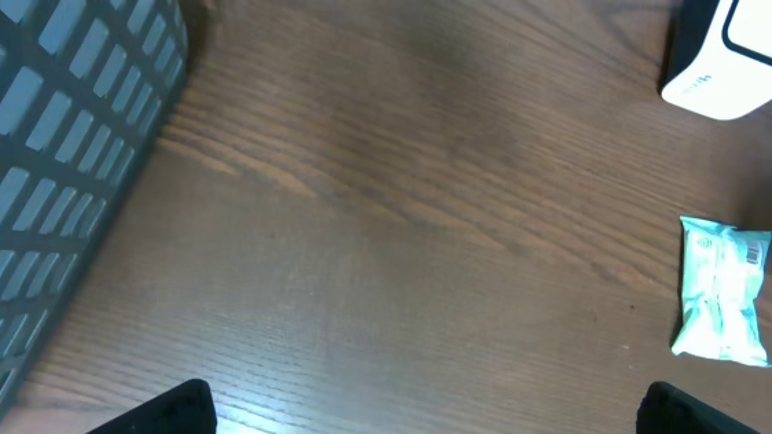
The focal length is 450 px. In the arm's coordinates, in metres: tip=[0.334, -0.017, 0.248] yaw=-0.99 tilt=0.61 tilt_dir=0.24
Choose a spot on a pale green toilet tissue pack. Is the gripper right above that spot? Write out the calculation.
Pale green toilet tissue pack: at (724, 252)
Spot straight below the gripper: (344, 329)
Offset right in the image ≈ 0.359 m
Offset up in the image ≈ 0.072 m
Image right, in the arm's axes = (cos(yaw), sin(yaw)) = (cos(-0.99), sin(-0.99)) = (0.549, -0.836)
Image up, in the arm's axes = (-sin(yaw), cos(yaw)) = (0.836, 0.549)
Move = offset right * image right + offset up * image up = 0.359 * (0.549, -0.836) + 0.072 * (0.836, 0.549) = (0.257, -0.261) m
Target = tip + move = (0.334, -0.017) + (0.257, -0.261) = (0.591, -0.278) m
Distance to move = sqrt(0.257^2 + (-0.261)^2) = 0.366 m
Lined up (within 0.02 m)? 0.366 >= 0.02, so no
